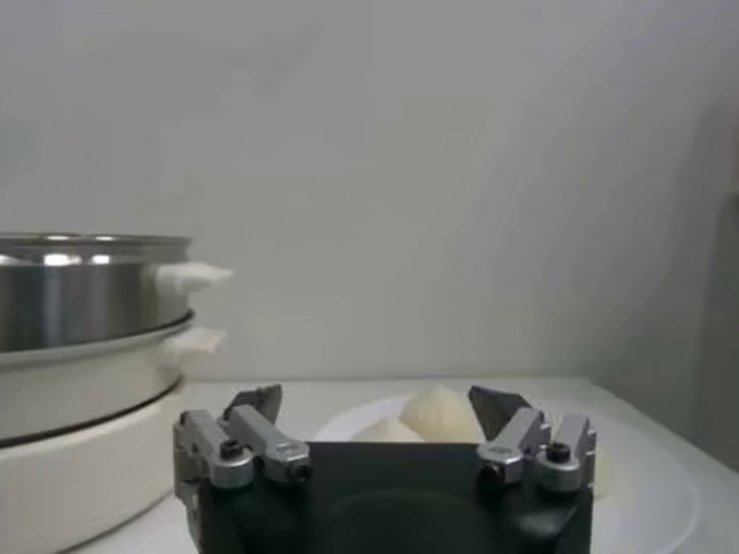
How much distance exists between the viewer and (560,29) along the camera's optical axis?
680 mm

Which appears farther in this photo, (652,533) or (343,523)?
(652,533)

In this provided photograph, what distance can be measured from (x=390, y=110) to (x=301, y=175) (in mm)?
151

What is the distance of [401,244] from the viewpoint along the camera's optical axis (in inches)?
27.77

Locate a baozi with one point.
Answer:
[437,416]

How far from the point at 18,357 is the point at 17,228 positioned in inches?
19.38

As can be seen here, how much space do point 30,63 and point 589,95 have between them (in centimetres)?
76.6

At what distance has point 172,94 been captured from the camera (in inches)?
25.97

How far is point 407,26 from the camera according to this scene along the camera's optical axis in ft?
2.19

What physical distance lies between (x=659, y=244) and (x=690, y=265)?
0.06m

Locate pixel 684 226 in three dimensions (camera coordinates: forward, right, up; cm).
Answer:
(73.0, 45.9, 7.4)

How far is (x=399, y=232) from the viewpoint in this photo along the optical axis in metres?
0.70

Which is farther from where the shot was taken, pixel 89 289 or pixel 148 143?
pixel 148 143

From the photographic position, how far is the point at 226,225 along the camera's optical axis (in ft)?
2.24

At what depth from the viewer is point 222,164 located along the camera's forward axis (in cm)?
67.3

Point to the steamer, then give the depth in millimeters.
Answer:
(18, 301), 284 millimeters

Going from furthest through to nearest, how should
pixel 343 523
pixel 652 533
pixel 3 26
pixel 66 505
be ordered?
pixel 3 26 > pixel 652 533 > pixel 66 505 > pixel 343 523

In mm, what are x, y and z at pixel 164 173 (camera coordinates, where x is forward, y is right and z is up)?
(670, -283, 142)

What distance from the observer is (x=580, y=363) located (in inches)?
29.49
